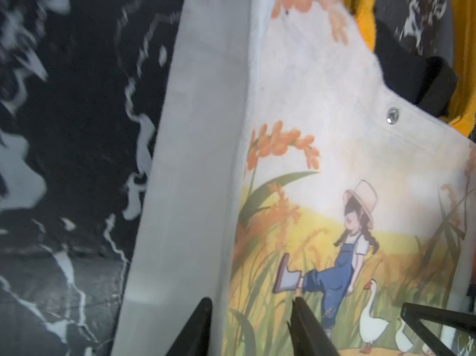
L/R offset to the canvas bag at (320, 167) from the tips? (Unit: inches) 1.6 inches right
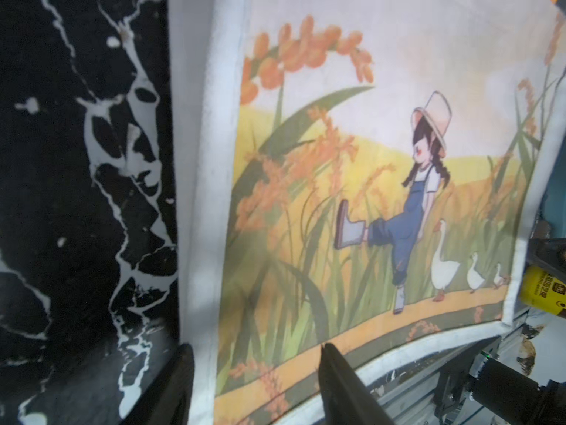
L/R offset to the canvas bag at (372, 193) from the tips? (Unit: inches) 2.4 inches right
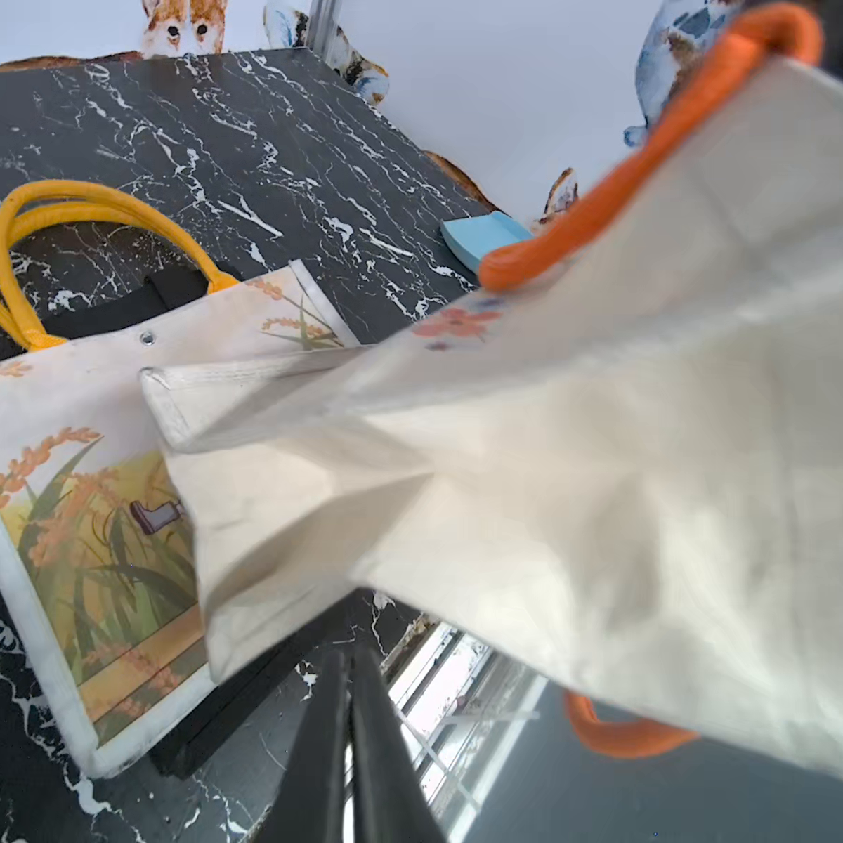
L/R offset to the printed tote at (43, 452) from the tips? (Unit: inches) 8.0 inches left
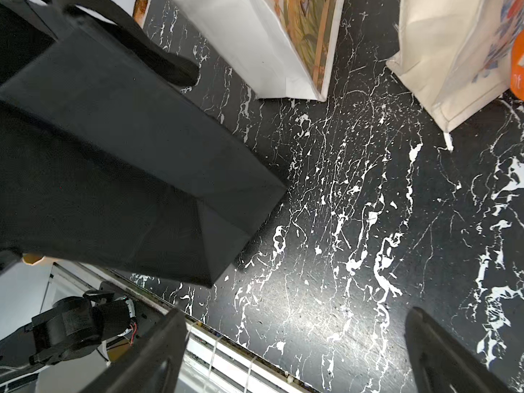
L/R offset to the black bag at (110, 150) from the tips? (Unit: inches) 6.8 inches left
